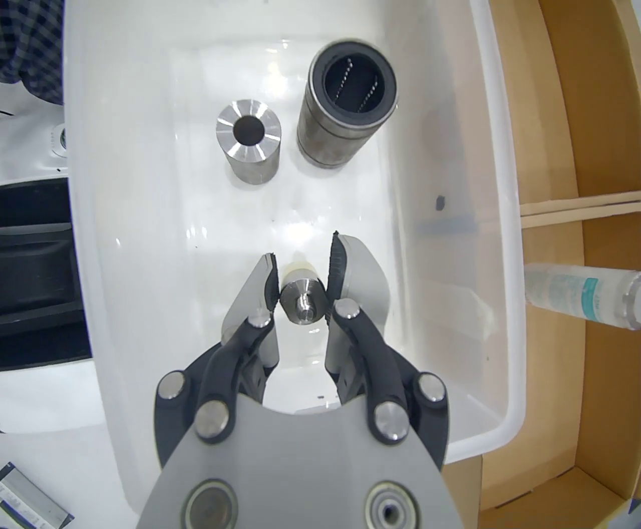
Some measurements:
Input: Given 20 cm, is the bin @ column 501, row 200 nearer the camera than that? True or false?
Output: true
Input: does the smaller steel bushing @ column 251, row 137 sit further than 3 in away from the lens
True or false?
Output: true
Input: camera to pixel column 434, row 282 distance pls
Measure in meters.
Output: approx. 0.17 m
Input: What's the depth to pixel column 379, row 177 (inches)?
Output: approx. 8 in
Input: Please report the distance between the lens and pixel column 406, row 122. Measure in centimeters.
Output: approx. 17 cm
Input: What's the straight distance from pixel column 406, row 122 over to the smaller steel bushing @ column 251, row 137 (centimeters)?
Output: approx. 11 cm
